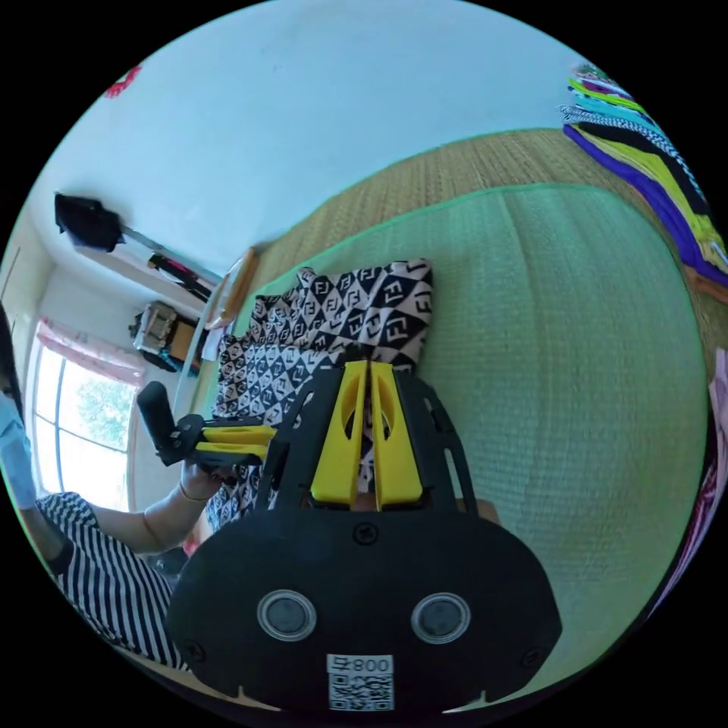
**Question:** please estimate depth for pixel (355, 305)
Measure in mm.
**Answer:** The depth is 342 mm.

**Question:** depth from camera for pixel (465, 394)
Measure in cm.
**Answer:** Looks like 20.6 cm.

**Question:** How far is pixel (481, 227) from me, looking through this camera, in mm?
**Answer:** Approximately 239 mm.

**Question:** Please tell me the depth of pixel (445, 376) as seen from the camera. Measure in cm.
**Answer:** Its depth is about 22.5 cm.

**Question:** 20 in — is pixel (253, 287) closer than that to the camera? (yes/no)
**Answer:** no

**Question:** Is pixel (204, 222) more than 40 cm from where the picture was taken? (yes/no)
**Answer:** yes

